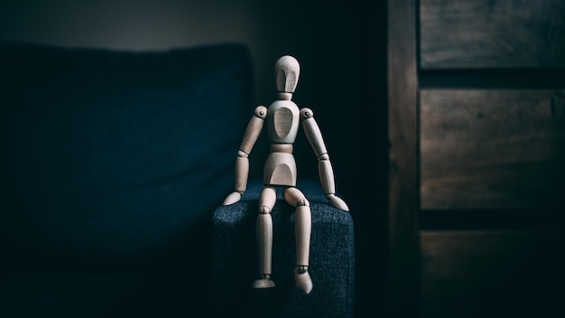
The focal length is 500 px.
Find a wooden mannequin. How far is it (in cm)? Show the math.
Pixel: (284, 173)
Endpoints: (273, 285), (282, 57)
Size in the image = sqrt((282 - 273)**2 + (285 - 57)**2) = 228 px
Real size ~ 25.5 cm
Depth = focal length * real size / size in the image = 500 * 25.5 / 228 = 55.9 cm
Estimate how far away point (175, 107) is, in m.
0.72
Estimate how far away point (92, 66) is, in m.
0.72
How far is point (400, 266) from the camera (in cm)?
63.4
